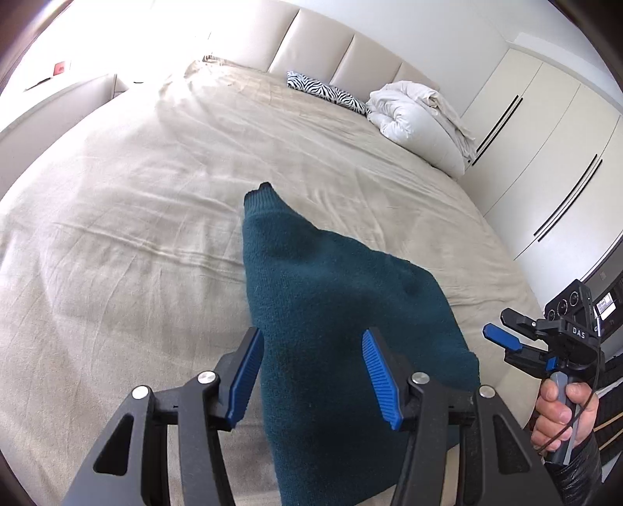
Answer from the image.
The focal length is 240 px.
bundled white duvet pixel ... (x=421, y=120)
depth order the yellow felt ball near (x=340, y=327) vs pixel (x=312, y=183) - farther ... not in frame
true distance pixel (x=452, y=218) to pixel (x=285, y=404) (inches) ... 29
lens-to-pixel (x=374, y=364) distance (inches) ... 4
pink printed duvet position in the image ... no pink printed duvet in view
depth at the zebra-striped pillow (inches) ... 47
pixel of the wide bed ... (x=136, y=241)
